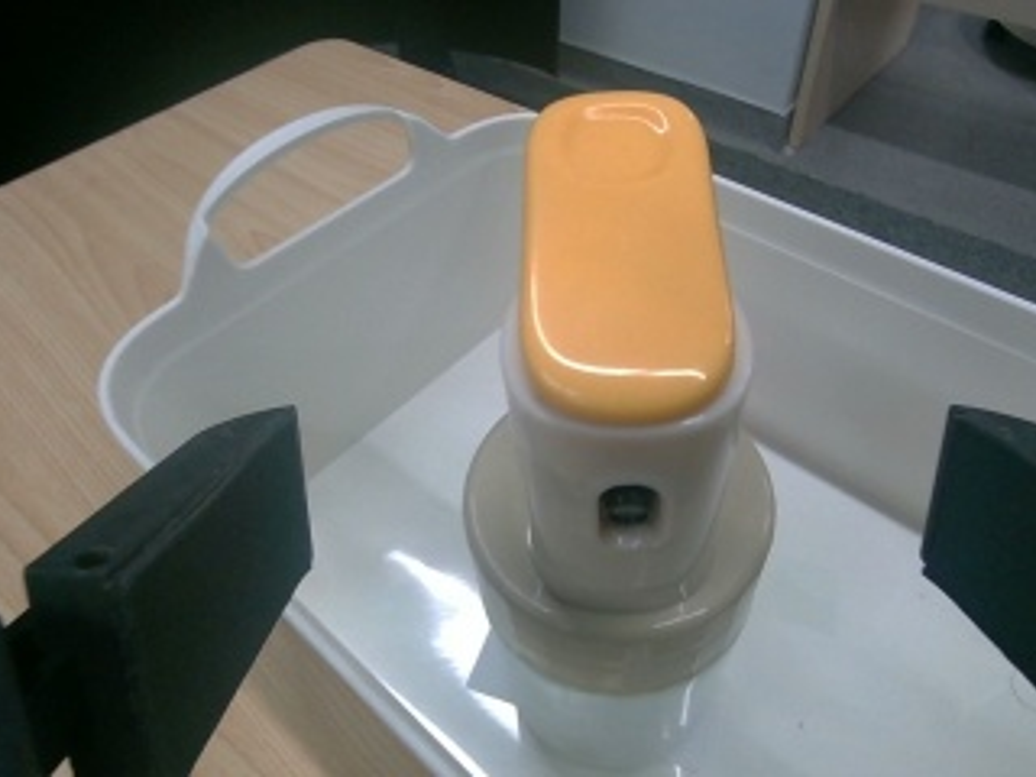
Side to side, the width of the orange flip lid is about 0.026 m.
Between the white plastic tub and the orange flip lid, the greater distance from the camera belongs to the white plastic tub.
